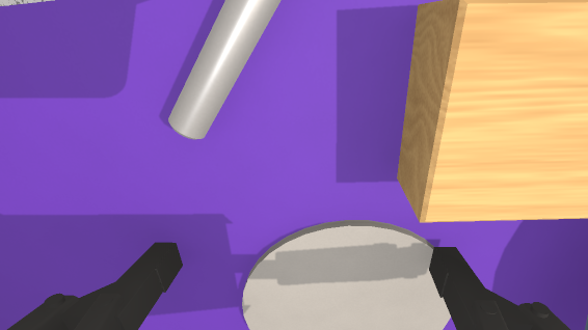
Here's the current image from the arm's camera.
- how far should the hand go to the side and up or down to be in front of the block at pixel <552, 107>
a: left: 5.9 cm / up: 6.5 cm
b: right: 5.9 cm / down: 6.5 cm
c: right: 5.9 cm / up: 6.5 cm
d: left: 5.9 cm / down: 6.5 cm
- c: right: 5.9 cm / up: 6.5 cm
- Sideways distance, fingertips to the drill bit at pixel <241, 23>?
- left: 1.1 cm
- what's the in-plane offset to the coaster at pixel <345, 296> from the tool tip's line
a: right: 1.7 cm / down: 2.3 cm
b: right: 1.7 cm / up: 2.3 cm
- a: right: 1.7 cm / down: 2.3 cm
